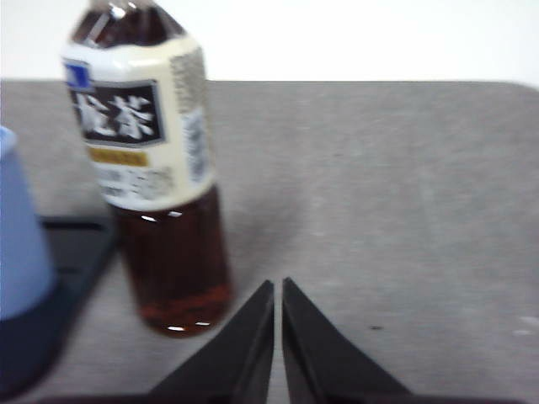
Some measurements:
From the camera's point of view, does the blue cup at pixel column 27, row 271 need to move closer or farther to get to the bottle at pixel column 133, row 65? closer
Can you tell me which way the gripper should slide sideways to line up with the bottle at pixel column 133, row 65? left
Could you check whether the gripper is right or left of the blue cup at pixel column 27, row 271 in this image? right
